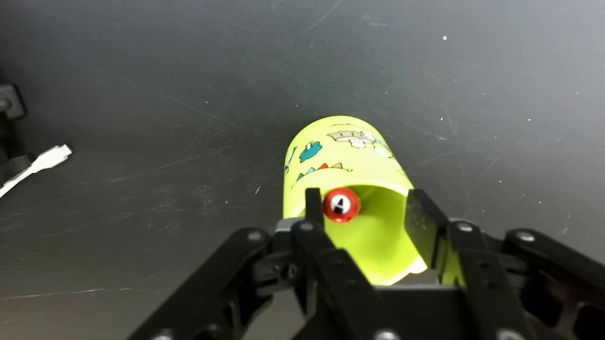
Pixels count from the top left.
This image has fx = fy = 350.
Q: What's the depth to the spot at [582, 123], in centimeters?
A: I'd estimate 27.5 centimeters.
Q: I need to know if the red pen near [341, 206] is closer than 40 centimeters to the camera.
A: Yes.
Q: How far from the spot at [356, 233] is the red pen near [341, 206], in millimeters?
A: It's about 80 millimeters.
